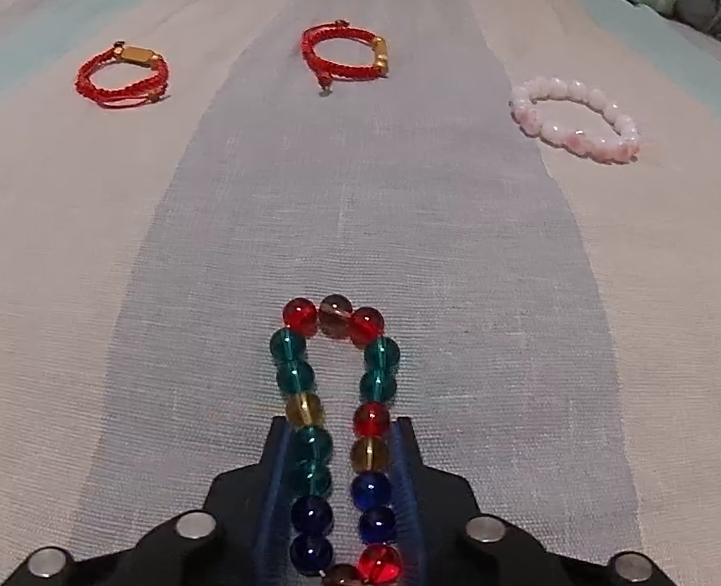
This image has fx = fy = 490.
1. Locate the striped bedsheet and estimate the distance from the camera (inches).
<693, 354>, 5.4 in
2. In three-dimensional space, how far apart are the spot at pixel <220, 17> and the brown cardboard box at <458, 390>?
I'd need a view that shows the brown cardboard box, and this one doesn't.
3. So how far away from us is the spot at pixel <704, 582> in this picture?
The camera sees the spot at pixel <704, 582> at a depth of 3.5 in.
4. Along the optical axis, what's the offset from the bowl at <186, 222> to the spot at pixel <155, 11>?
I can't tell, because I don't see any bowl.
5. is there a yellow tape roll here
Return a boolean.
false
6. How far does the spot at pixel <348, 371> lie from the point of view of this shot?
Seen from the camera, the spot at pixel <348, 371> lies at a depth of 5.0 in.
